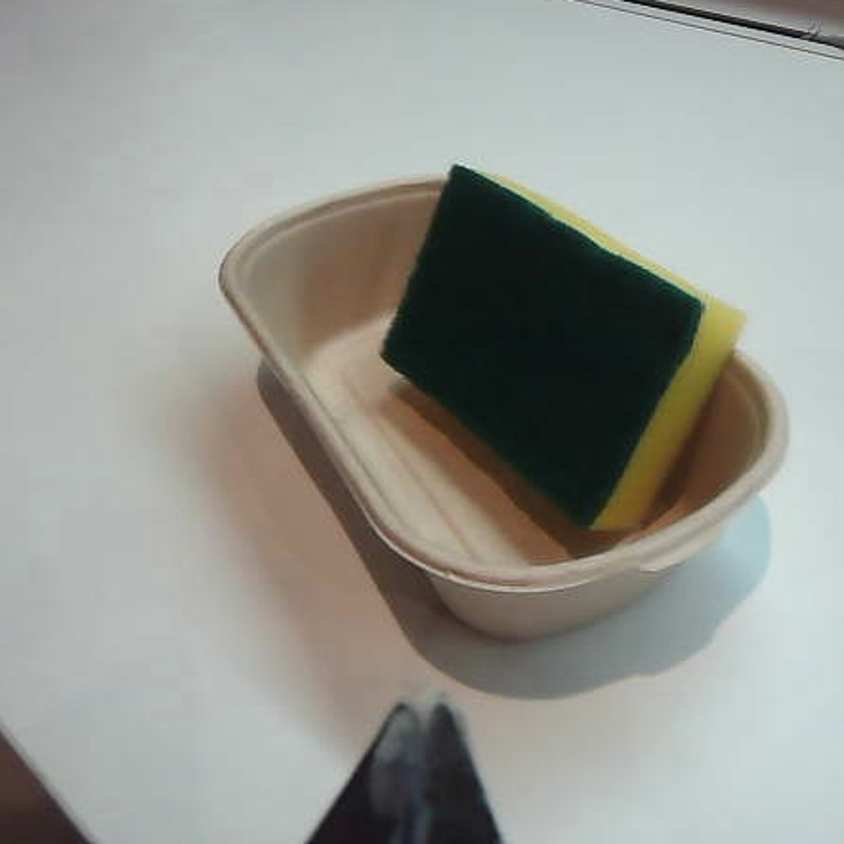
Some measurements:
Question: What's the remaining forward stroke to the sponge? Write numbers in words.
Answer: fourteen centimetres

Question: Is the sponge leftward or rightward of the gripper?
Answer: right

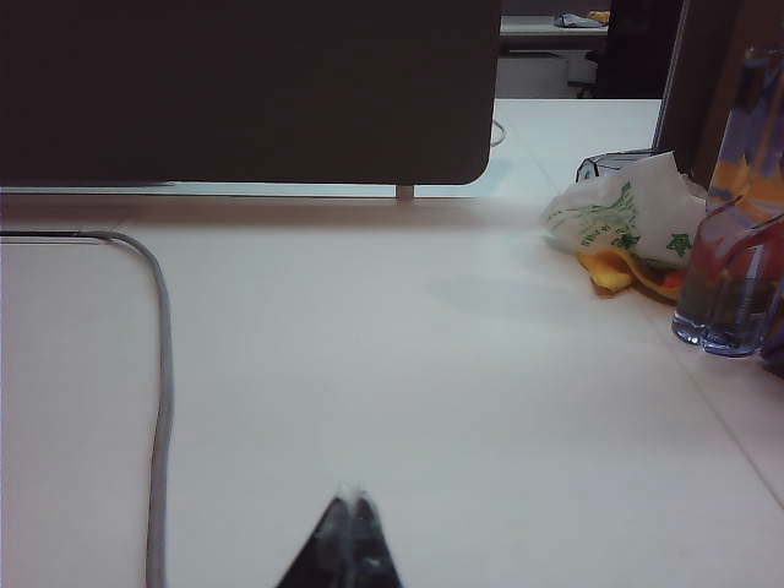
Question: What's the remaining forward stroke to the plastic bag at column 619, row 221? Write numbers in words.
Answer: thirty-five centimetres

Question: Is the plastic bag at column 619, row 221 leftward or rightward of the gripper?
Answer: right

